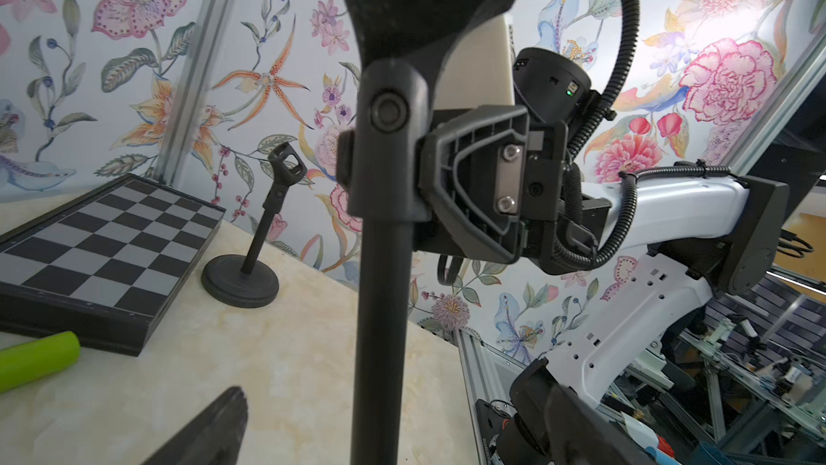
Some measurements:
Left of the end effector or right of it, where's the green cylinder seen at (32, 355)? Looks like left.
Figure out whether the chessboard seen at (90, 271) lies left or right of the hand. Should be left.
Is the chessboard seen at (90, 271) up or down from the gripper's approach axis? To aim directly at the chessboard seen at (90, 271), the end effector must shift, in its own frame, down.
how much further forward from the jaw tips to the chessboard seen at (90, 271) I'd say 21.7 cm.
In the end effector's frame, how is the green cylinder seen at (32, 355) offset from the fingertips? Shift 30.0 cm to the left, 11.3 cm down and 12.0 cm forward.
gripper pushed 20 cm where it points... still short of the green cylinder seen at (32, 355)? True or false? false
